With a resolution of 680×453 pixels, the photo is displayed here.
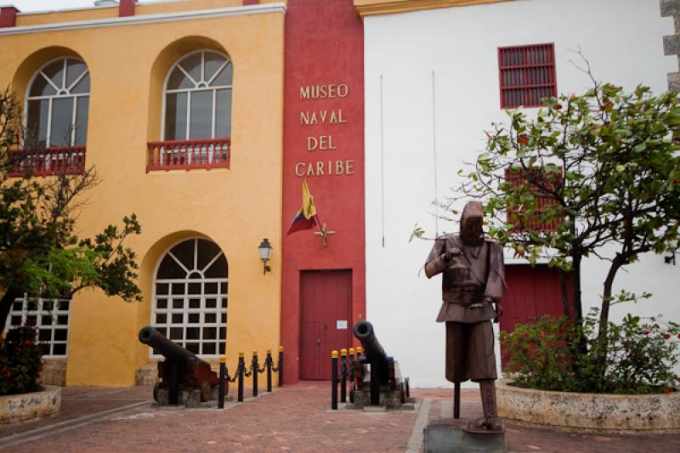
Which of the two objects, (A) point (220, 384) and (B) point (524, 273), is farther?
(B) point (524, 273)

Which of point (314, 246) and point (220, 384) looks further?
point (314, 246)

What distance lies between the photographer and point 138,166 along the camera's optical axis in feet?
44.4

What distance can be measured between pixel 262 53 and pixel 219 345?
260 inches

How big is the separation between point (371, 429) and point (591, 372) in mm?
2806

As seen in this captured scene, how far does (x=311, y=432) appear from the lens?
7.35 meters

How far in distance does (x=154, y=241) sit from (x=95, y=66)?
4506 mm

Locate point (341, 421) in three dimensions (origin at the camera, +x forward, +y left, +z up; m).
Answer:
(8.08, -0.02, -2.64)

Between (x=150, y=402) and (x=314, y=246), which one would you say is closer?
(x=150, y=402)

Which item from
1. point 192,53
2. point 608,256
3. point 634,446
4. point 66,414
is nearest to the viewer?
point 634,446

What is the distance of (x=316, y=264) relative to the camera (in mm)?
12812

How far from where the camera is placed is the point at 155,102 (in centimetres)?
1406

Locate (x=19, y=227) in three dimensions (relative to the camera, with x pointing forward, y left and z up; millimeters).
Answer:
(8242, 4425, -12)

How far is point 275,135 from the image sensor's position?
518 inches

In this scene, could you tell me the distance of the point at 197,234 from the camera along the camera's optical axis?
1363 centimetres

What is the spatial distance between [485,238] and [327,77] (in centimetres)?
803

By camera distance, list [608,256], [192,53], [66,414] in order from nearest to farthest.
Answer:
[66,414] < [608,256] < [192,53]

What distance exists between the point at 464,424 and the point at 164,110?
11.3 m

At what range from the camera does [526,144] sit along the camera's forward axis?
7.61 meters

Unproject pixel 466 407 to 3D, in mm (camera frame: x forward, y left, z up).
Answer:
(9109, -1929, -2767)

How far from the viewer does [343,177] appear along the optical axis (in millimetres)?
13008

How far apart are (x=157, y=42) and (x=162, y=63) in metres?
0.49

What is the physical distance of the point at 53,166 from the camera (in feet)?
45.2
